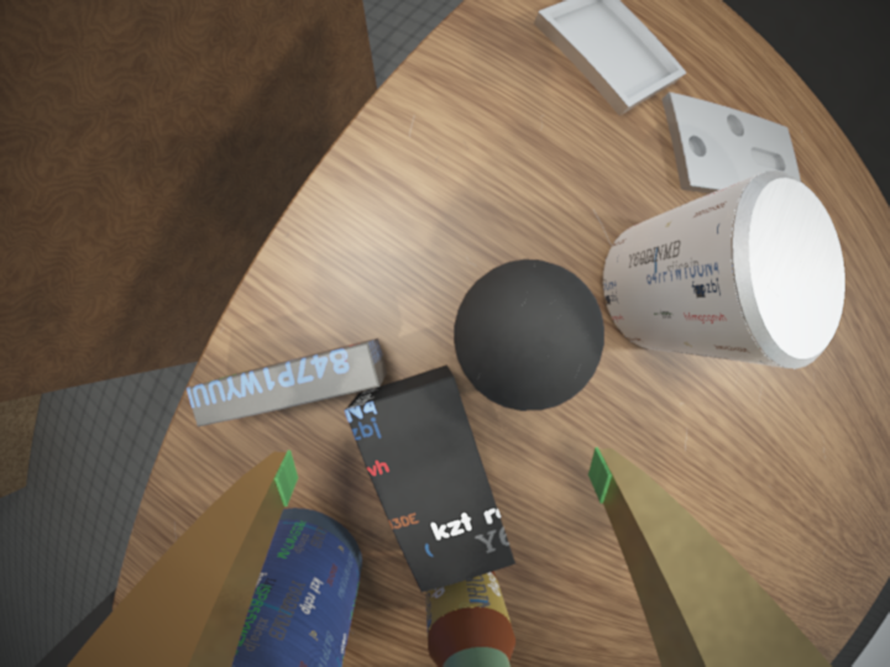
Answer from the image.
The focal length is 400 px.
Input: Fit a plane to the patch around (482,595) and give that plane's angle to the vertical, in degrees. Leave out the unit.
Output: 0
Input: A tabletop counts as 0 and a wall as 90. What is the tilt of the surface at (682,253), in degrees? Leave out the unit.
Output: 90
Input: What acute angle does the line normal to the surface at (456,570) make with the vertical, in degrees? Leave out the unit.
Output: 0
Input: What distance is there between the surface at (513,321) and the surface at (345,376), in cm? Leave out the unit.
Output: 7
